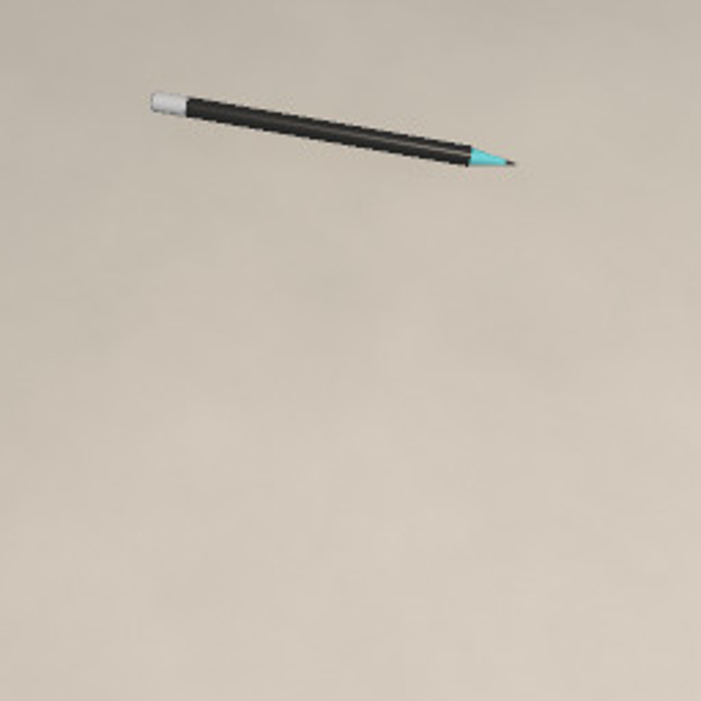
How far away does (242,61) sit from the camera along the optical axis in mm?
413

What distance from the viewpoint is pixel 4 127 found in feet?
1.285

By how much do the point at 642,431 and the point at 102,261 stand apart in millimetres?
174

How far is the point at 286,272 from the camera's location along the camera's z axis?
1.230ft

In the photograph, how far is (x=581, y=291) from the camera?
38.1 cm

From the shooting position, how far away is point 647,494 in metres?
0.352

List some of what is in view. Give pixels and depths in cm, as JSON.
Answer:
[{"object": "pen", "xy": [321, 130], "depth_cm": 39.4}]

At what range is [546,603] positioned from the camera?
334mm

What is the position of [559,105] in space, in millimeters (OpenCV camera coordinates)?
(74, -87, 416)

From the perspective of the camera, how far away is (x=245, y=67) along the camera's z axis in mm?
412

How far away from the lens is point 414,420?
1.167ft

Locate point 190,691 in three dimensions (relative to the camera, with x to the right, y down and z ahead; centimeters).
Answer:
(-4.2, 8.8, 31.5)
